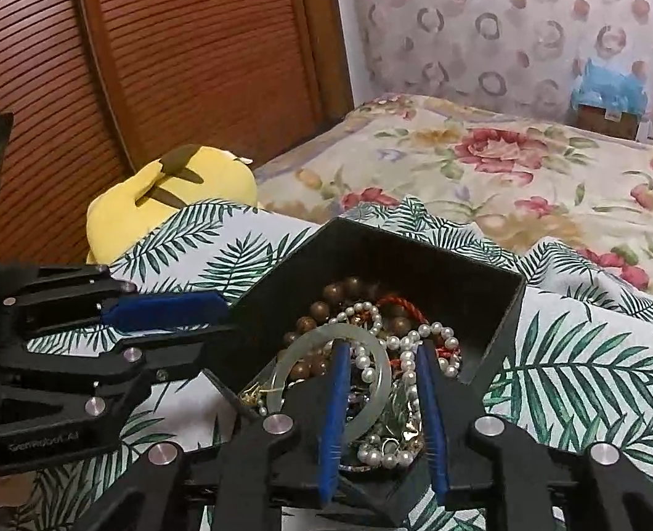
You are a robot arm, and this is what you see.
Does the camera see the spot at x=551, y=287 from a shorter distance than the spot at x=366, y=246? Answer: no
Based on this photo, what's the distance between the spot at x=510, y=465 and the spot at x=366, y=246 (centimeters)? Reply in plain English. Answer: Somewhere around 18.0 cm.
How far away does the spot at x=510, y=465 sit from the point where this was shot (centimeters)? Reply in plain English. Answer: About 6.2 cm.
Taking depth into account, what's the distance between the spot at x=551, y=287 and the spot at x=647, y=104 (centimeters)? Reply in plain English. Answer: About 159.4 cm, straight-line.
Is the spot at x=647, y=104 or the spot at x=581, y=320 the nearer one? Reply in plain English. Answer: Should be the spot at x=581, y=320.
